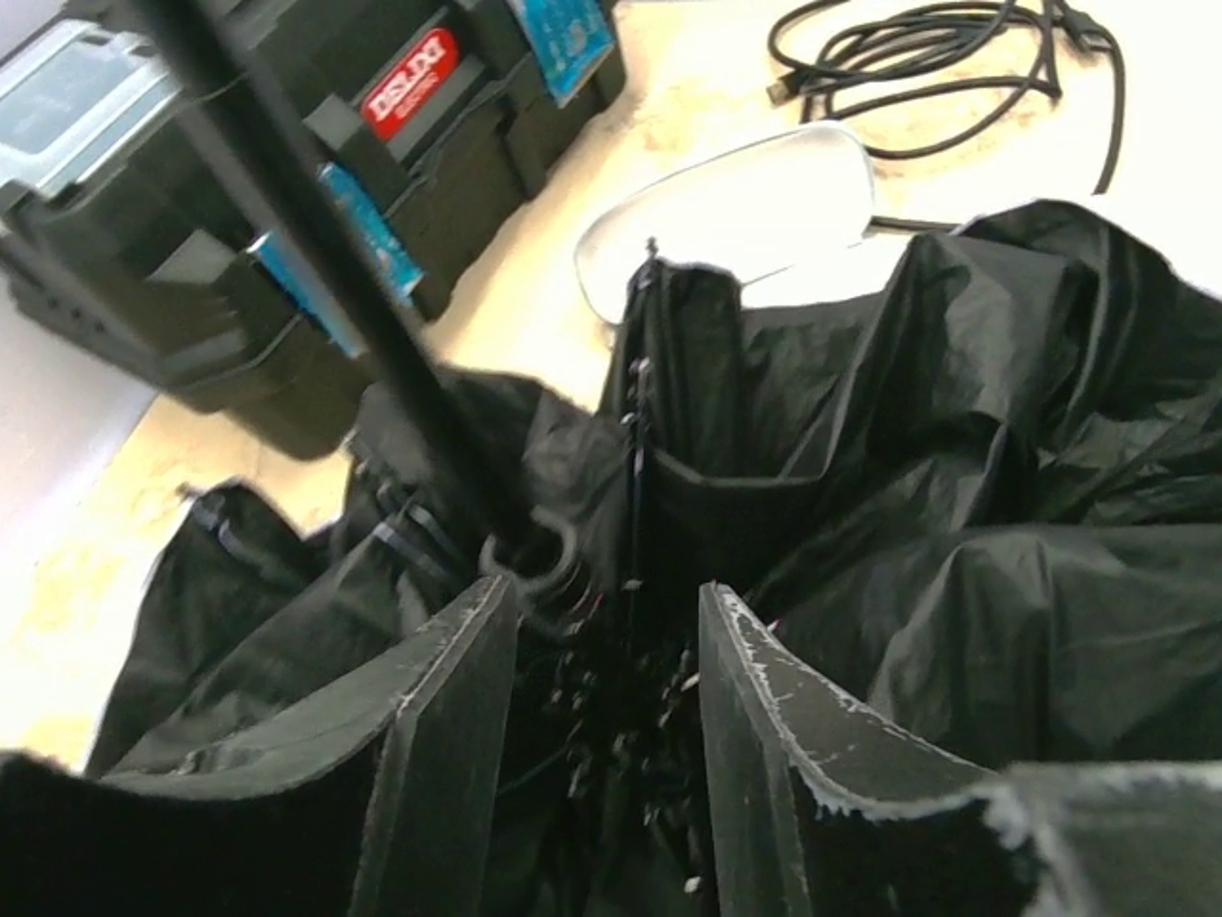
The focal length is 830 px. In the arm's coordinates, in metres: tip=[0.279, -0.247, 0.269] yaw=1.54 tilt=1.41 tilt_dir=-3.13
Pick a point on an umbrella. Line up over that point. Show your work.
Umbrella: pixel (1190, 606)
Where the gripper would land: (778, 826)
Error right in the picture: about 0.129 m
Error up in the picture: about 0.024 m
Picture right, in the arm's axes = (cos(yaw), sin(yaw)) = (cos(1.54), sin(1.54)) = (0.031, 1.000)
Picture up, in the arm's axes = (-sin(yaw), cos(yaw)) = (-1.000, 0.031)
Move = error right * picture right + error up * picture up = 0.129 * (0.031, 1.000) + 0.024 * (-1.000, 0.031) = (-0.020, 0.130) m
New position = tip + move = (0.279, -0.247) + (-0.020, 0.130) = (0.259, -0.117) m
Distance to move = sqrt((-0.020)^2 + 0.130^2) = 0.132 m
Already lined up (within 0.02 m)? 0.132 >= 0.02, so no
